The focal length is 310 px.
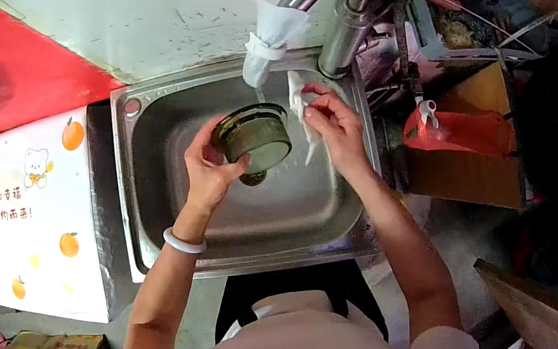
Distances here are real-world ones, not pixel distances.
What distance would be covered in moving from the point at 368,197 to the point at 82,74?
0.513 metres

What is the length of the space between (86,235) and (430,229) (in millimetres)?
1285

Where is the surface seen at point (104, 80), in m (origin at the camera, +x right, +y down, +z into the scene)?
(-0.328, -0.187, 0.517)

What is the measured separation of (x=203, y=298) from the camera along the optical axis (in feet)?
4.099

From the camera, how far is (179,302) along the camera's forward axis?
39.1 cm

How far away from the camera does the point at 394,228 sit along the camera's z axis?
378 millimetres

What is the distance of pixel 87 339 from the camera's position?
119.0 centimetres

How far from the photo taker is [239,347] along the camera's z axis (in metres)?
0.303

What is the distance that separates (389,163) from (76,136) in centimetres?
117.2

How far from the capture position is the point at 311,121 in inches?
15.03

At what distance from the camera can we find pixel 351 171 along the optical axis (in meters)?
0.383

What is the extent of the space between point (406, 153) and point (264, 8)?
115.8 cm

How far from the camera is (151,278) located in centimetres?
38.0

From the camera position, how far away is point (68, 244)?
1.825ft

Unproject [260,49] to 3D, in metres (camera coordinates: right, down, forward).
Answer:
(-0.012, -0.101, 0.240)

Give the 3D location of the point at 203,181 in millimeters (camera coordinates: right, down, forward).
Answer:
(-95, 9, 388)
